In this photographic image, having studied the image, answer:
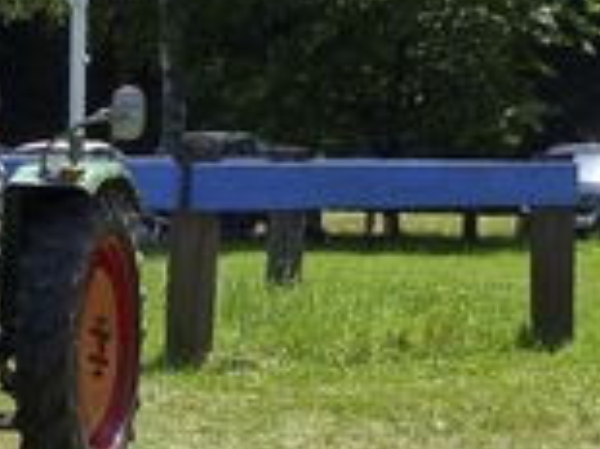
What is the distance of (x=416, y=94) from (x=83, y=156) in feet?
73.6

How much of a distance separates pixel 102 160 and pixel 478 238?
20.0 m

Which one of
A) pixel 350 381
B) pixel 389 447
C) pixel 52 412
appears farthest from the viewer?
pixel 350 381

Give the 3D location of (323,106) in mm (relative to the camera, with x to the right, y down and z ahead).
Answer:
(297, -1542, 30953)

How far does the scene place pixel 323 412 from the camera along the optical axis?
10.5 meters

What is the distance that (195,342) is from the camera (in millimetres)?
12017

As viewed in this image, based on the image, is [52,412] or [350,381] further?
[350,381]

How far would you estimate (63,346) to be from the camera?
767 centimetres

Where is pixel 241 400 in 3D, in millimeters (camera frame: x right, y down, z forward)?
(-267, 803, 10806)

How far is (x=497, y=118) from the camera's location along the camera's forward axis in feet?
101

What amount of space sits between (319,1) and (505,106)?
9.23 feet

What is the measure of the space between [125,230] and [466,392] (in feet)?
9.60

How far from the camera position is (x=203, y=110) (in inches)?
1295

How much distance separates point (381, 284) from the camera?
17.6m

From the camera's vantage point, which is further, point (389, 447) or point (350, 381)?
point (350, 381)

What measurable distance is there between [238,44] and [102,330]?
22703 mm

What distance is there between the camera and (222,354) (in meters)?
12.4

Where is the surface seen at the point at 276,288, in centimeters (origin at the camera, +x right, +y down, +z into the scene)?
(-16, 42, 1560)

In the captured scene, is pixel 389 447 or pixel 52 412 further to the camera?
pixel 389 447

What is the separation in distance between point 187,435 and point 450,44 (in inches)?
820

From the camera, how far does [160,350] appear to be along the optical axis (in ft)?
40.7

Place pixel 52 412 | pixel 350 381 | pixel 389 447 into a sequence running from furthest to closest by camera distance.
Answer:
pixel 350 381 → pixel 389 447 → pixel 52 412

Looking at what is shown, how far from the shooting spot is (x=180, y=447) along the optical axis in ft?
31.2
